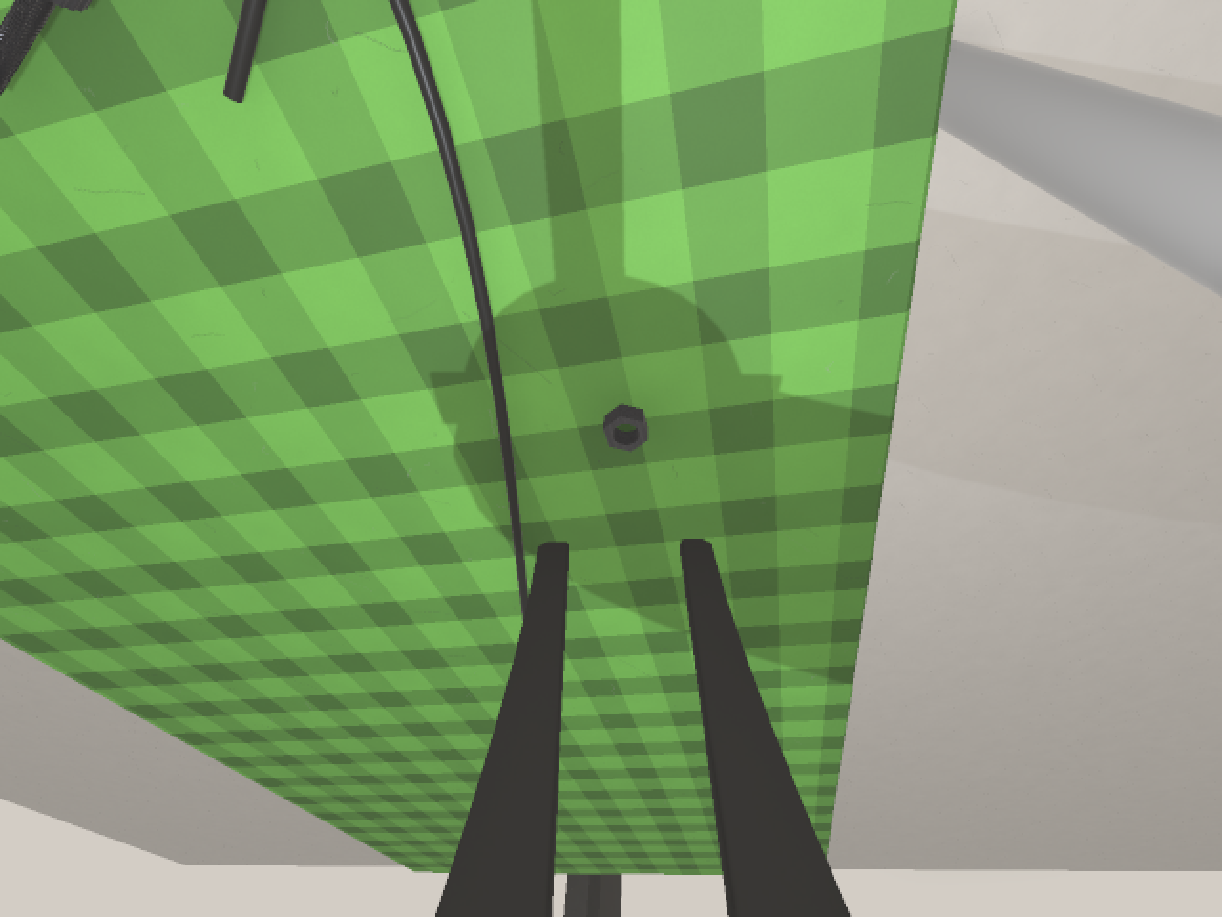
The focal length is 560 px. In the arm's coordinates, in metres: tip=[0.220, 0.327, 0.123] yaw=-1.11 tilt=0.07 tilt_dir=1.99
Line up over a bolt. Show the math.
Bolt: pixel (25, 31)
Going straight down, the gripper lands at: (632, 338)
Gap right in the image: about -0.153 m
Gap up in the image: about 0.089 m
Image right, in the arm's axes = (cos(yaw), sin(yaw)) = (cos(-1.11), sin(-1.11)) = (0.445, -0.896)
Image up, in the arm's axes = (-sin(yaw), cos(yaw)) = (0.896, 0.445)
Move = gap right * image right + gap up * image up = -0.153 * (0.445, -0.896) + 0.089 * (0.896, 0.445) = (0.012, 0.177) m
Goal = tip + move = (0.220, 0.327) + (0.012, 0.177) = (0.232, 0.504) m
Length of the move = sqrt(0.012^2 + 0.177^2) = 0.177 m
Already lined up (within 0.02 m)? 0.177 >= 0.02, so no
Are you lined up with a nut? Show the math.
Nut: pixel (621, 436)
Going straight down, the gripper lands at: (632, 338)
Gap right in the image: about -0.003 m
Gap up in the image: about -0.043 m
Image right, in the arm's axes = (cos(yaw), sin(yaw)) = (cos(-1.11), sin(-1.11)) = (0.445, -0.896)
Image up, in the arm's axes = (-sin(yaw), cos(yaw)) = (0.896, 0.445)
Move = gap right * image right + gap up * image up = -0.003 * (0.445, -0.896) + (-0.043) * (0.896, 0.445) = (-0.040, -0.016) m
Goal = tip + move = (0.220, 0.327) + (-0.040, -0.016) = (0.180, 0.311) m
Length of the move = sqrt((-0.040)^2 + (-0.016)^2) = 0.043 m
Lined up (within 0.02 m)? 0.043 >= 0.02, so no
